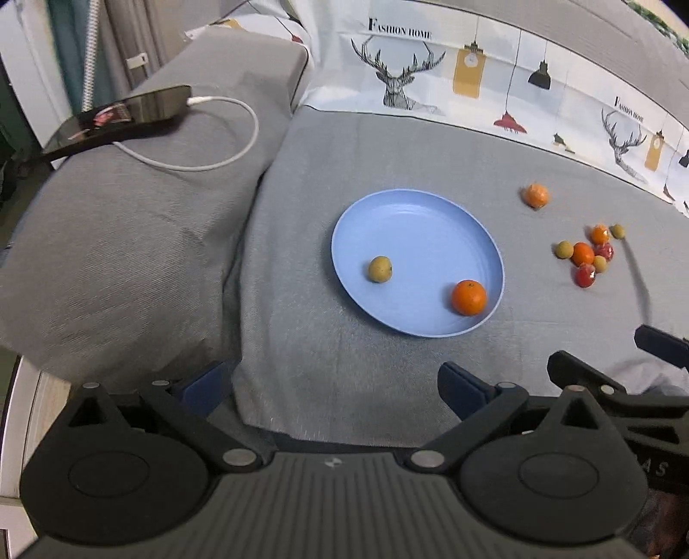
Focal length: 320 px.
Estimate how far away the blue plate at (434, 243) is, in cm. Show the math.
Actual size ≈ 19.8 cm
Opposite edges: (338, 219), (497, 306)
Size in the image = √((497 - 338)² + (306 - 219)²) = 181 px
Depth = focal length · actual size / size in the image = 320 · 19.8 / 181 = 35.0 cm
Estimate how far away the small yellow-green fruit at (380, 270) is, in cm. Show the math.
Actual size ≈ 2.7 cm
Opposite edges: (380, 256), (380, 282)
Size in the image = 282 - 256 = 26 px
Depth = focal length · actual size / size in the image = 320 · 2.7 / 26 = 33.2 cm
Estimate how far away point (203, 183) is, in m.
0.243
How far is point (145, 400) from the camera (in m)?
0.077
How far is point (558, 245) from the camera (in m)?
0.375
